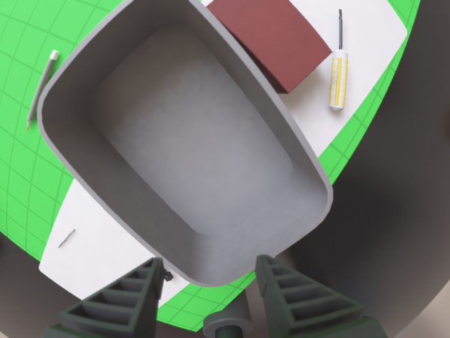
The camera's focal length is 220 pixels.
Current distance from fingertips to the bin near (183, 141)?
0.147m.
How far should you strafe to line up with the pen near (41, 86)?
Close to 0.193m left.
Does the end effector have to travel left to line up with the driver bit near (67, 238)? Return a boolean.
true
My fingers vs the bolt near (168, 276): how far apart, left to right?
Just about 0.056m left.
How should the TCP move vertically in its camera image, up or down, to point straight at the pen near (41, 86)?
Up, in the image.
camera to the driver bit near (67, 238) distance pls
Around 0.258m.
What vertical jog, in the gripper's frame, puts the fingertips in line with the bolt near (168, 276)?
Jog 0.155m down.
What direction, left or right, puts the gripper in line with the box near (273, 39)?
Hmm, right.
